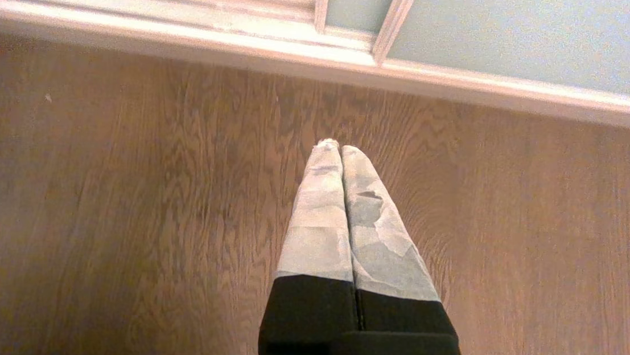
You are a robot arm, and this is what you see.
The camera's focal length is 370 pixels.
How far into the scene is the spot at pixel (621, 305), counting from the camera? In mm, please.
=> Approx. 650 millimetres
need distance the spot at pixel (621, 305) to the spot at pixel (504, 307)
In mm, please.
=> Approx. 213 millimetres
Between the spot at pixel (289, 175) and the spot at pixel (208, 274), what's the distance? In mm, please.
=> Approx. 212 millimetres
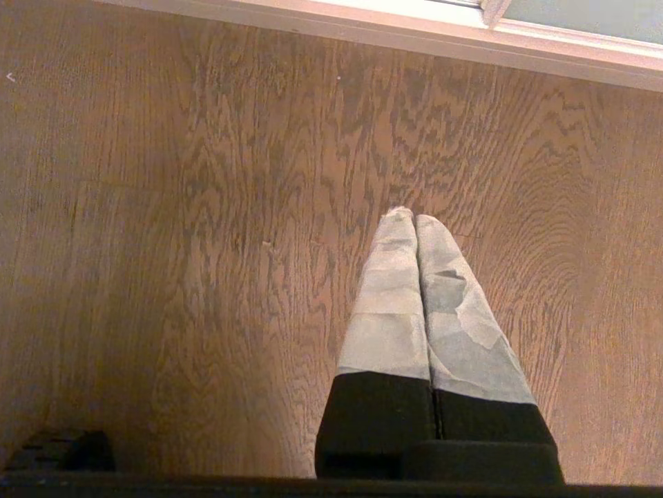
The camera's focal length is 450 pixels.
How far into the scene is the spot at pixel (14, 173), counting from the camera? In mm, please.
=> Approx. 581 millimetres
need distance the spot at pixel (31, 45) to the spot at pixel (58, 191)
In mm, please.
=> Approx. 180 millimetres
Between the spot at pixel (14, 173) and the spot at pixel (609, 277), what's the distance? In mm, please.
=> Approx. 762 millimetres
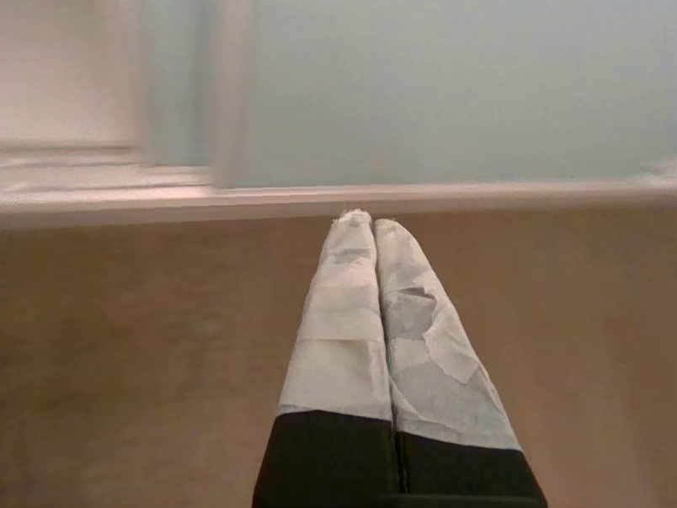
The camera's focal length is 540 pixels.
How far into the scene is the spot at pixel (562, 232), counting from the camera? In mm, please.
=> Approx. 1144 millimetres
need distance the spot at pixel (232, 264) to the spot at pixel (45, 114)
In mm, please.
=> Approx. 380 millimetres
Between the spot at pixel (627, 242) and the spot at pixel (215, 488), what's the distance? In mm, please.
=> Approx. 961 millimetres
